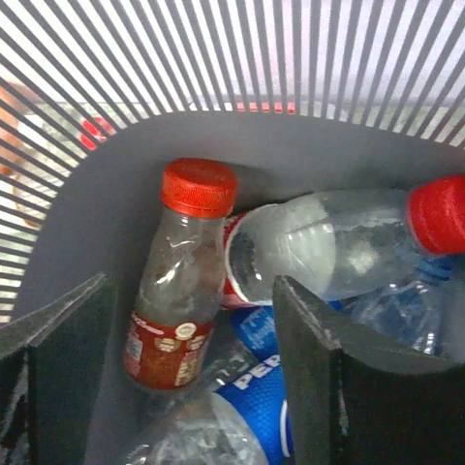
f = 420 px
### What would you say the width of the bottle at [181, 281] is? Tell me briefly.
That'd be about 45 mm.

### Need to know how long the bottle at [181, 281] is before moving on. Tell me briefly.
Estimated 136 mm.

### I need to know which of the bin at [435, 89] and the bottle at [181, 281] is farther from the camera. Tell me briefly.
Probably the bottle.

